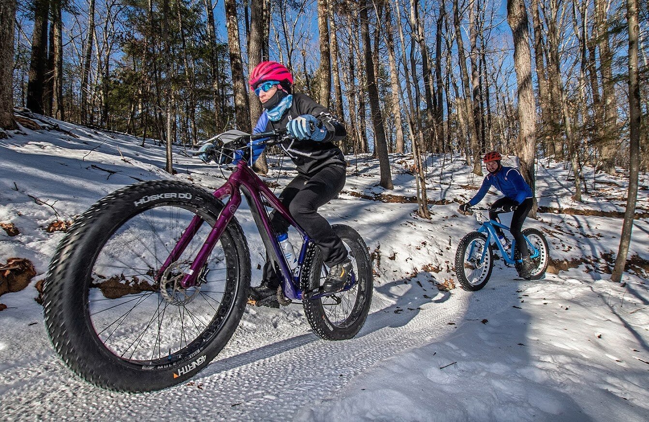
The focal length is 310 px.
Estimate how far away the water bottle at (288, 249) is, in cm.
247.7
